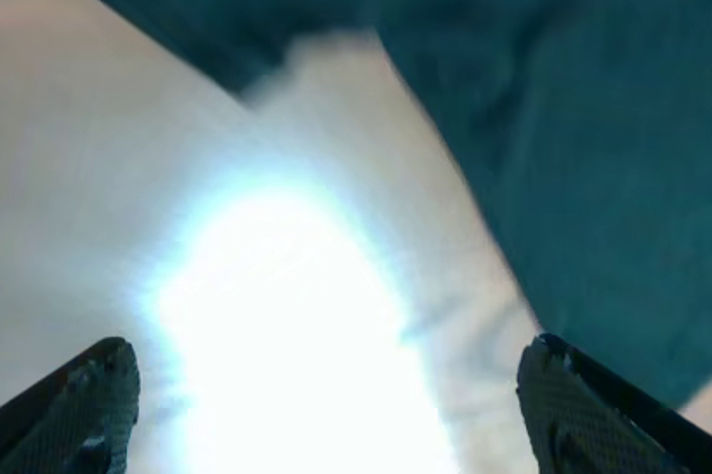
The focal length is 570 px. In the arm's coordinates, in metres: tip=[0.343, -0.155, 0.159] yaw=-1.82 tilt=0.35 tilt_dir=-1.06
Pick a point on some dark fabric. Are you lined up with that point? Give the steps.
Dark fabric: pixel (617, 2)
Spot straight below the gripper: (232, 162)
Error right in the image ≈ 0.188 m
Error up in the image ≈ 0.074 m
Image right, in the arm's axes = (cos(yaw), sin(yaw)) = (cos(-1.82), sin(-1.82)) = (-0.247, -0.969)
Image up, in the arm's axes = (-sin(yaw), cos(yaw)) = (0.969, -0.247)
Move = error right × image right + error up × image up = 0.188 × (-0.247, -0.969) + 0.074 × (0.969, -0.247) = (0.025, -0.200) m
New position = tip + move = (0.343, -0.155) + (0.025, -0.200) = (0.368, -0.355) m
Distance to move = √(0.025² + (-0.200)²) = 0.202 m
Lined up (within 0.02 m)? 0.202 ≥ 0.02, so no
